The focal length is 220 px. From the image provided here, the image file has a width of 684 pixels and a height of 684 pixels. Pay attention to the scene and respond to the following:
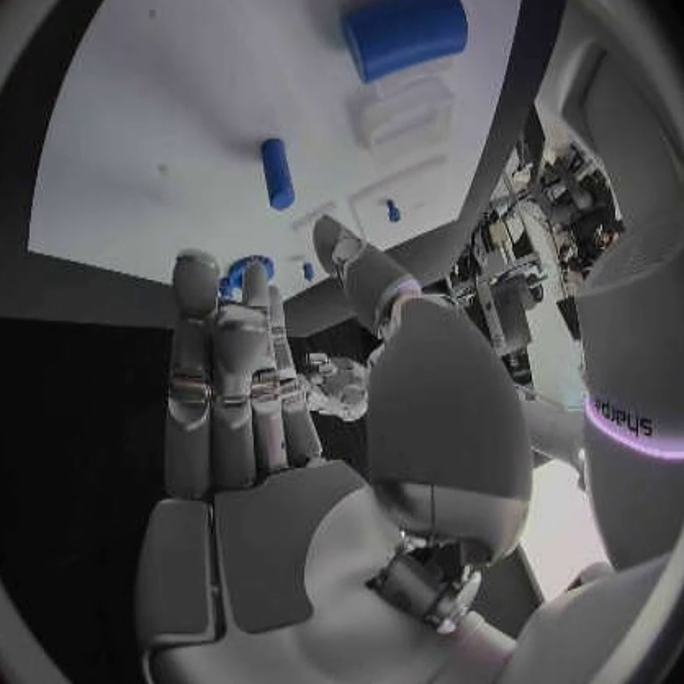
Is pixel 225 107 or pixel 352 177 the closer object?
pixel 225 107

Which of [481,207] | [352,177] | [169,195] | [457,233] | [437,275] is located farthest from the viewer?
[437,275]

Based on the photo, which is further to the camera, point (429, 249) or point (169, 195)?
point (429, 249)

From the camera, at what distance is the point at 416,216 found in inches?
11.31

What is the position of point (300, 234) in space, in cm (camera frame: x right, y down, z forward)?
(-4.9, -10.3, 24.7)

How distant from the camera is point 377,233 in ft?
0.98

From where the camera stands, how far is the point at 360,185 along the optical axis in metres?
0.20

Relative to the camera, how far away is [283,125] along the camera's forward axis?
11.9 centimetres

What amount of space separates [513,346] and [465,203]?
1153 mm

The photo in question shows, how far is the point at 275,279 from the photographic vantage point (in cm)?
32.8

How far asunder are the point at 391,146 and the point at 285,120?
0.10 meters

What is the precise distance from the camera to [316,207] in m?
0.21

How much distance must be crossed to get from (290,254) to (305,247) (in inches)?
0.85

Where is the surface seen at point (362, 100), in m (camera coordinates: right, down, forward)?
(0.016, -0.135, 0.118)

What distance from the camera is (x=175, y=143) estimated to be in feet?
0.30

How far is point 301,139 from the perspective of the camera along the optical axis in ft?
0.44

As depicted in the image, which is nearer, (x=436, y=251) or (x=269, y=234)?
(x=269, y=234)

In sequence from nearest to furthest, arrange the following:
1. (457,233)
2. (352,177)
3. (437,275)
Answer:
(352,177) < (457,233) < (437,275)

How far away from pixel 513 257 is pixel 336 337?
1.58 m

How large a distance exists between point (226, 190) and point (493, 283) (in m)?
1.47

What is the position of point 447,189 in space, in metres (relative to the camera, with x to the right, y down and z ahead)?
(0.139, -0.157, 0.241)

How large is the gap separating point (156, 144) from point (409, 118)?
185 mm

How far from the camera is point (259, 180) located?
0.506ft
